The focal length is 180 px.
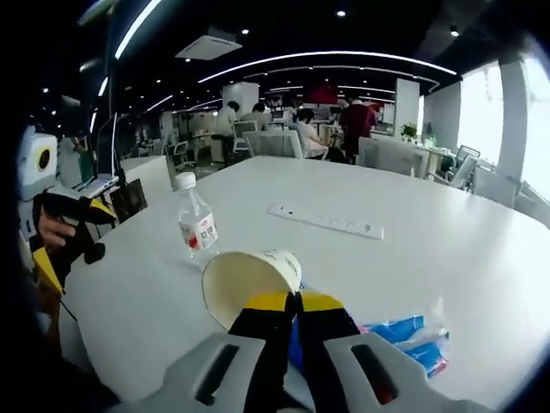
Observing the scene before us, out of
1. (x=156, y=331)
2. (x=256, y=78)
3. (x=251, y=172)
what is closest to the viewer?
(x=156, y=331)

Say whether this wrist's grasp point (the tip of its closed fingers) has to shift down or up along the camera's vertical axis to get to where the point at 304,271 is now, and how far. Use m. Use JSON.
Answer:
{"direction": "down", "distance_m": 0.052}

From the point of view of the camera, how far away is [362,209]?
491 millimetres

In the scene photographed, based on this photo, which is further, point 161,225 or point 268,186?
point 268,186

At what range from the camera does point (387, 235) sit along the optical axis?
0.383 m

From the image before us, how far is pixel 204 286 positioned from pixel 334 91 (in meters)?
3.545

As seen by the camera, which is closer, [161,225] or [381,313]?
[381,313]

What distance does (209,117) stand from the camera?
4.660 metres

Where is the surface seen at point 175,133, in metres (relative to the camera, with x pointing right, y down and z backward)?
(-3.513, -2.335, -4.383)

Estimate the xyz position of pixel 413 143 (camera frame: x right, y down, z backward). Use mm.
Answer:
(2241, -1214, -2580)

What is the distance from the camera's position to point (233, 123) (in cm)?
297.3

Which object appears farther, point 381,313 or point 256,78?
point 256,78

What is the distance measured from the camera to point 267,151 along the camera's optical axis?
1.119 meters

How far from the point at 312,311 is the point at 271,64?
5.639 meters

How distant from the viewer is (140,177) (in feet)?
4.494

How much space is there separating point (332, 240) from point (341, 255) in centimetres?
5.0

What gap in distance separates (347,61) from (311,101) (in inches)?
86.01

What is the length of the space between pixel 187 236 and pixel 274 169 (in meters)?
0.647

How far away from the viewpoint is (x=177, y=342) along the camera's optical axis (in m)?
0.168

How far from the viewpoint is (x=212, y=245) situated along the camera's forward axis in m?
0.271

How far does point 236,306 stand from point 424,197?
0.732m

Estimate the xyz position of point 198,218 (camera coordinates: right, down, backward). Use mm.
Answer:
(-138, 13, -245)

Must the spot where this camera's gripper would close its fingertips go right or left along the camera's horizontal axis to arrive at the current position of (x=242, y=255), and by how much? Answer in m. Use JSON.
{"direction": "left", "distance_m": 0.046}

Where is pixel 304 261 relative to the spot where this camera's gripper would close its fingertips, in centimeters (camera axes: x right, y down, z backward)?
(1.5, 4.0, -19.6)

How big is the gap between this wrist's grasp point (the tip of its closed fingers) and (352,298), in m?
0.169

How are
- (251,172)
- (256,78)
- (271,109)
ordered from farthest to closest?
(256,78) > (271,109) > (251,172)

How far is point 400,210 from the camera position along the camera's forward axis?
0.484 m
